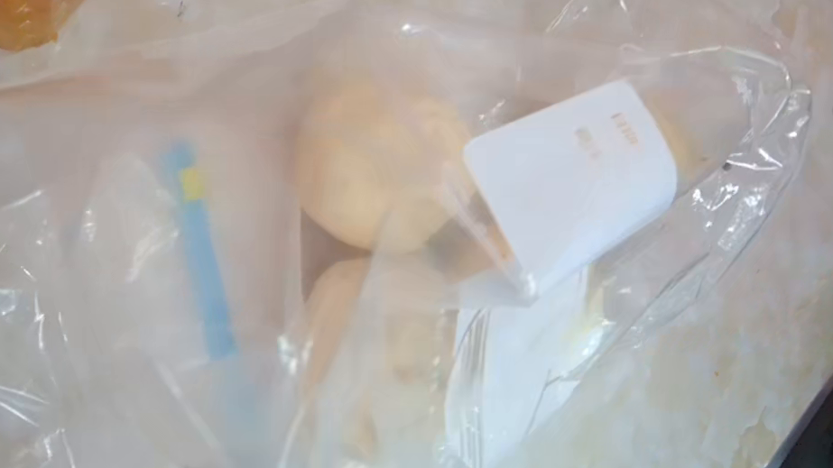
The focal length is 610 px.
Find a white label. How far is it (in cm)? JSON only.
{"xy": [573, 172], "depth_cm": 19.5}
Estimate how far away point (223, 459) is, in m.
0.259
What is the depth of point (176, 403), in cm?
25.5
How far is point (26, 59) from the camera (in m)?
0.249
